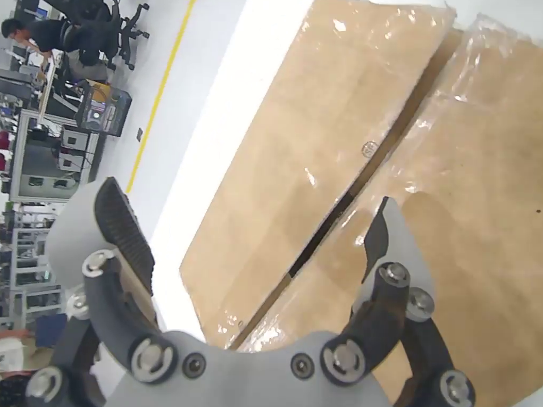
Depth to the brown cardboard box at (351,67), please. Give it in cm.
16.9 centimetres

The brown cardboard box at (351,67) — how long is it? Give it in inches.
12.3 inches

